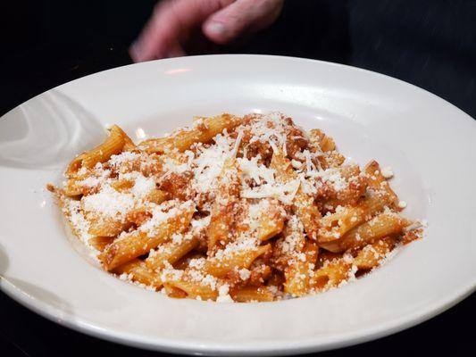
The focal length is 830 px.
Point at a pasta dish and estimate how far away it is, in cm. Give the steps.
Position in the image: (233, 209)
Edge pixels: (48, 187), (421, 225)
Apparent size = sqrt((421 - 48)^2 + (225 - 187)^2) = 375 px
True size: about 20.0 cm
Distance from the camera = focal length * true size / apparent size = 830 * 20.0 / 375 = 44.3 cm
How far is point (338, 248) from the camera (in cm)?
44.1
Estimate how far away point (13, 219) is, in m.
0.427
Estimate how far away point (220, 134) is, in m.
0.503
